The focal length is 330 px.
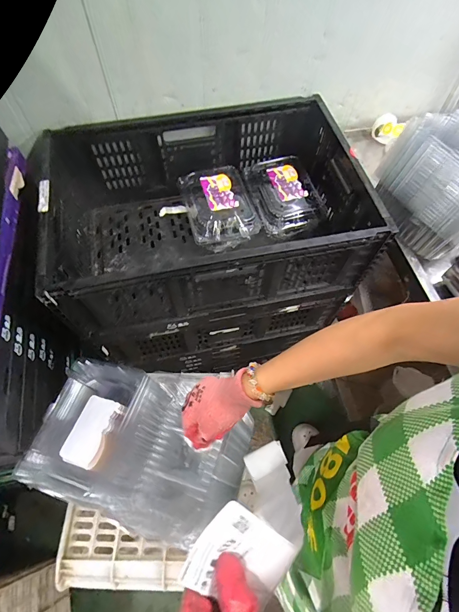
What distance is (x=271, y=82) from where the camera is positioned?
798mm

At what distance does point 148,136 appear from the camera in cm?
74.5

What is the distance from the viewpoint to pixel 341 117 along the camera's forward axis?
0.81 meters

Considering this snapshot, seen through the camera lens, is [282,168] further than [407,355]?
Yes

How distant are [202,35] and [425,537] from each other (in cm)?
81.4

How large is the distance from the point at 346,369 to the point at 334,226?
1.539 ft

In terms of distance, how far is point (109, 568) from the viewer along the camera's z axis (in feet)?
1.96

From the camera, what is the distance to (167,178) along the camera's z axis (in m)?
0.85

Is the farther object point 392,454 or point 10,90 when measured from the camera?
point 10,90

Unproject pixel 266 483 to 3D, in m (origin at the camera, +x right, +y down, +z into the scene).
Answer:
(0.059, 0.287, 0.528)

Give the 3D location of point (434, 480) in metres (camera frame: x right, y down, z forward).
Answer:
(0.109, 0.093, 0.174)

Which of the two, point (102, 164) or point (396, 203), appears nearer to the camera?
point (396, 203)

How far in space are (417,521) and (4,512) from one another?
136.9 centimetres

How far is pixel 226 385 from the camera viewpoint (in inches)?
16.11

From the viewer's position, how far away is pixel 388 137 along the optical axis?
0.81 meters

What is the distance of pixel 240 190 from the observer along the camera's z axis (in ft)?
2.68

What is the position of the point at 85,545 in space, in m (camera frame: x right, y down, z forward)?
(-0.269, 0.446, 0.608)

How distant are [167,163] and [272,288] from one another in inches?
16.91

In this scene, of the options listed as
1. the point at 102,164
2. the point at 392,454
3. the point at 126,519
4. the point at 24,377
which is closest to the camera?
the point at 392,454

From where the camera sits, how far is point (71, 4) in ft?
1.79

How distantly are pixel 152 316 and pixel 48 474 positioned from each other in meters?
0.31

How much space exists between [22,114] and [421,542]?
2.906 ft

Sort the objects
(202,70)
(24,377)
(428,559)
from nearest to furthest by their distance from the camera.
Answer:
1. (428,559)
2. (24,377)
3. (202,70)
